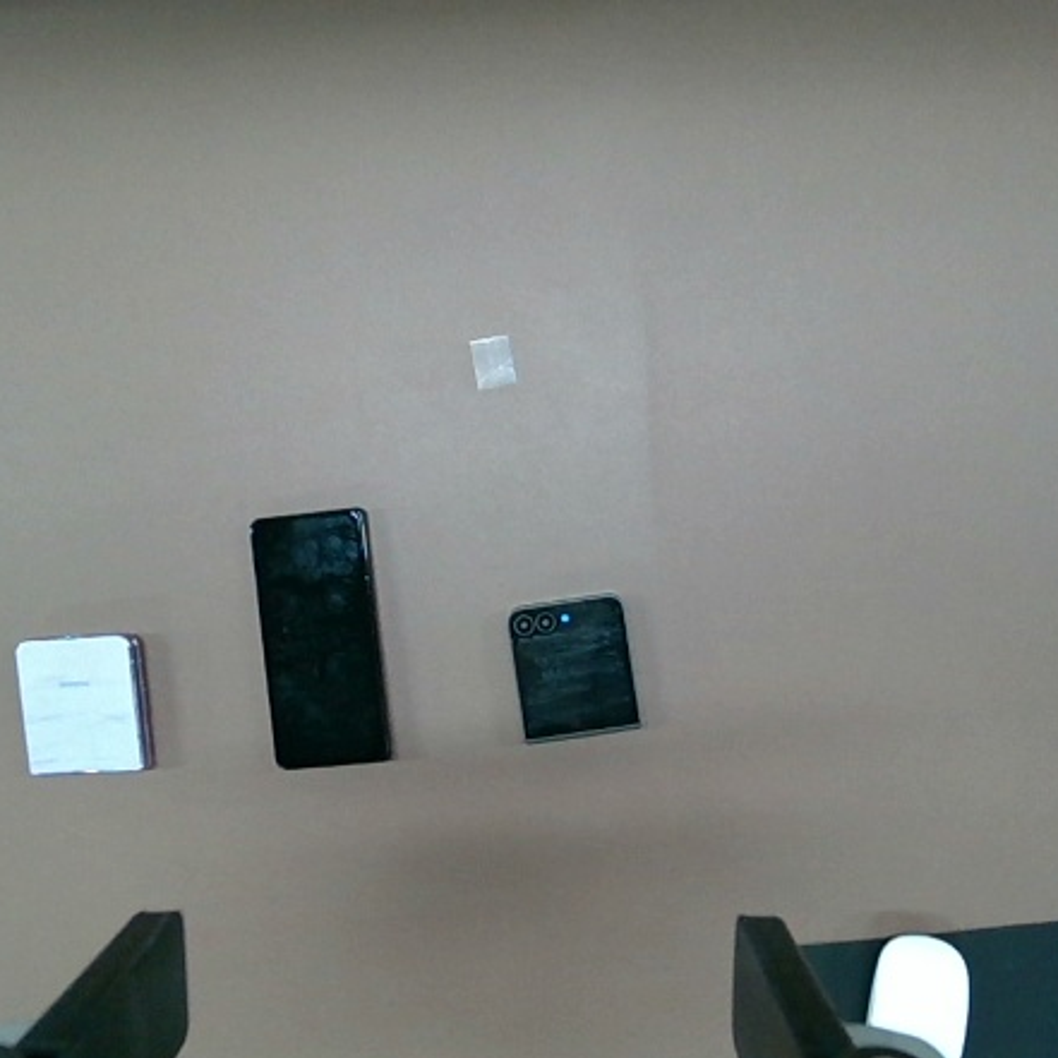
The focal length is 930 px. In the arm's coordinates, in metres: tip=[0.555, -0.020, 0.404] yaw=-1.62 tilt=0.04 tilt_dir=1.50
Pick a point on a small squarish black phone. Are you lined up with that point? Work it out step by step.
Small squarish black phone: at (569, 641)
Going straight down, the gripper lands at: (532, 629)
Error right in the image ≈ 0.023 m
Error up in the image ≈ -0.008 m
Image right, in the arm's axes = (cos(yaw), sin(yaw)) = (cos(-1.62), sin(-1.62)) = (-0.049, -0.999)
Image up, in the arm's axes = (-sin(yaw), cos(yaw)) = (0.999, -0.049)
Move = error right × image right + error up × image up = 0.023 × (-0.049, -0.999) + (-0.008) × (0.999, -0.049) = (-0.009, -0.023) m
New position = tip + move = (0.555, -0.020) + (-0.009, -0.023) = (0.546, -0.043) m
Length of the move = √((-0.009)² + (-0.023)²) = 0.025 m
Lined up (within 0.02 m)? 0.025 ≥ 0.02, so no
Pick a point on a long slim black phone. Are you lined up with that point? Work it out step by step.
Long slim black phone: at (313, 569)
Going straight down, the gripper lands at: (532, 629)
Error right in the image ≈ -0.133 m
Error up in the image ≈ 0.040 m
Image right, in the arm's axes = (cos(yaw), sin(yaw)) = (cos(-1.62), sin(-1.62)) = (-0.049, -0.999)
Image up, in the arm's axes = (-sin(yaw), cos(yaw)) = (0.999, -0.049)
Move = error right × image right + error up × image up = -0.133 × (-0.049, -0.999) + 0.040 × (0.999, -0.049) = (0.046, 0.131) m
New position = tip + move = (0.555, -0.020) + (0.046, 0.131) = (0.601, 0.111) m
Length of the move = √(0.046² + 0.131²) = 0.139 m
Lined up (within 0.02 m)? 0.139 ≥ 0.02, so no
